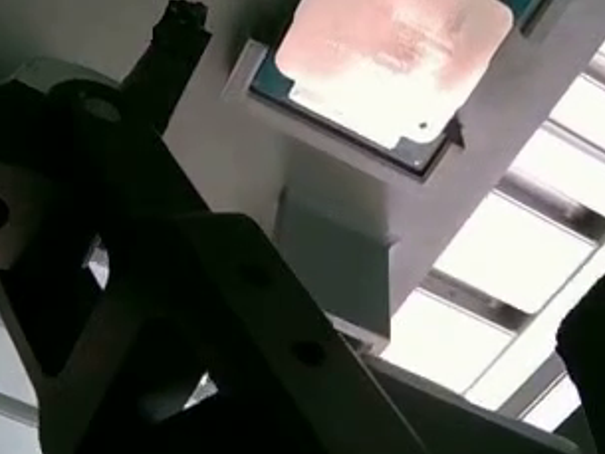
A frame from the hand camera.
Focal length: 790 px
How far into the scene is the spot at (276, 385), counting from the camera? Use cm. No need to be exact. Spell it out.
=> seven centimetres
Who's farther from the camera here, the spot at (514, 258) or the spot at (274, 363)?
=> the spot at (514, 258)
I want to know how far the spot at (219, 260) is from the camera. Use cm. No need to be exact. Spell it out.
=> nine centimetres
